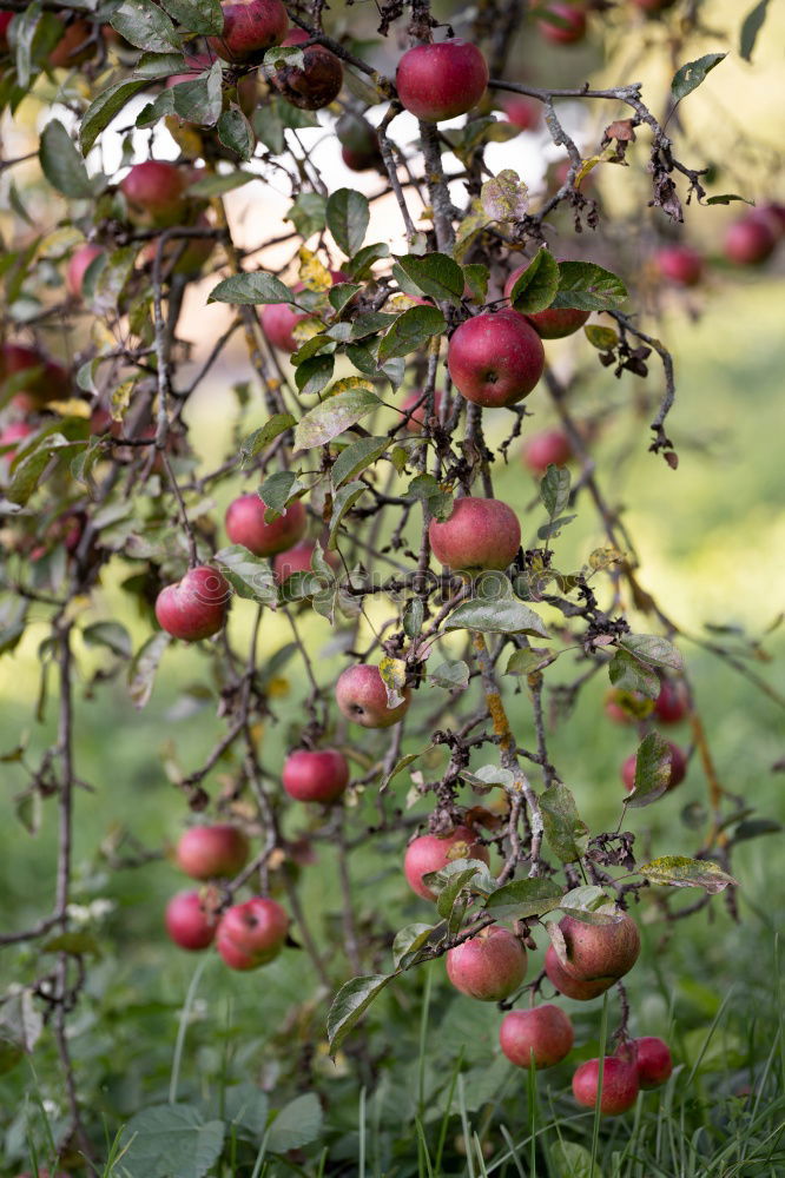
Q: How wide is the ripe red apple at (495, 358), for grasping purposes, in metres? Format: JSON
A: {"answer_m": 0.069}
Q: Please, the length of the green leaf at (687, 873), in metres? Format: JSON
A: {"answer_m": 0.068}
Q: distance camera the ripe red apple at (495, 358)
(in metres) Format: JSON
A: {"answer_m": 1.198}
